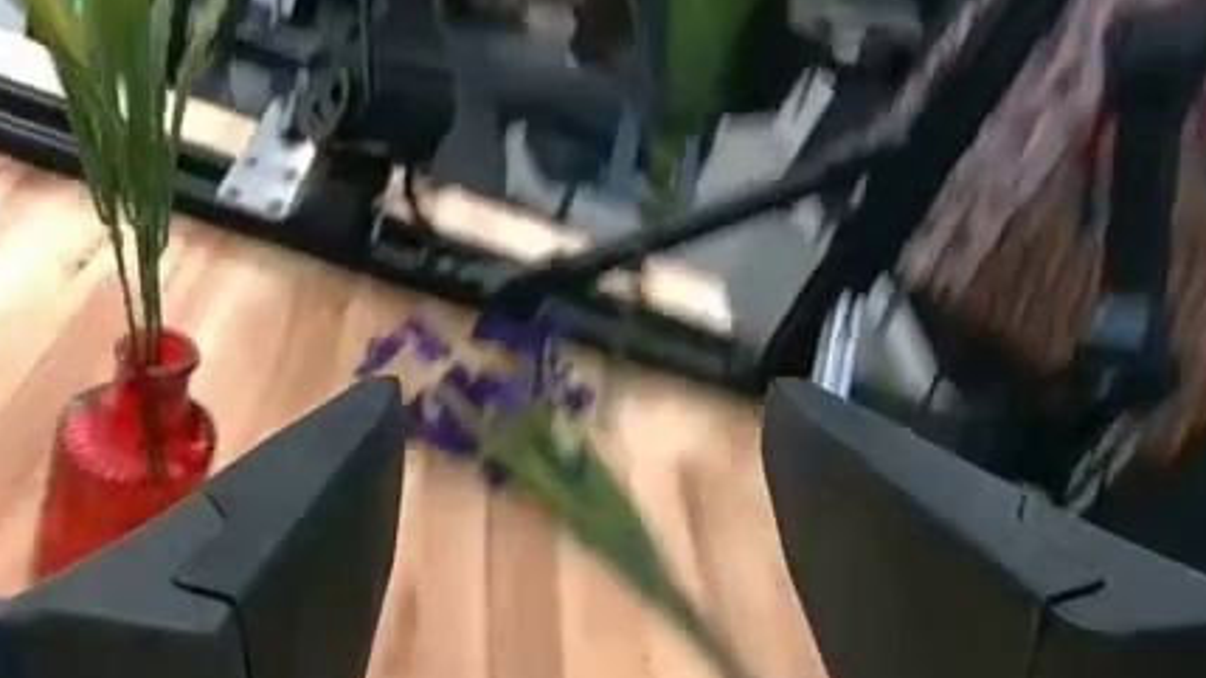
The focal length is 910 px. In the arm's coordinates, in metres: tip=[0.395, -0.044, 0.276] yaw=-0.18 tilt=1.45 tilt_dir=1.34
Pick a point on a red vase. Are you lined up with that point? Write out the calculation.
Red vase: pixel (127, 468)
Going straight down, the gripper lands: below the picture
Offset right in the picture ~ -0.088 m
Offset up in the picture ~ 0.174 m
Picture right, in the arm's axes = (cos(yaw), sin(yaw)) = (cos(-0.18), sin(-0.18)) = (0.984, -0.179)
Picture up, in the arm's axes = (-sin(yaw), cos(yaw)) = (0.179, 0.984)
Move = offset right * picture right + offset up * picture up = -0.088 * (0.984, -0.179) + 0.174 * (0.179, 0.984) = (-0.055, 0.187) m
New position = tip + move = (0.395, -0.044) + (-0.055, 0.187) = (0.340, 0.143) m
Length of the move = sqrt((-0.055)**2 + 0.187**2) = 0.195 m
Lined up (within 0.02 m)? 0.195 >= 0.02, so no
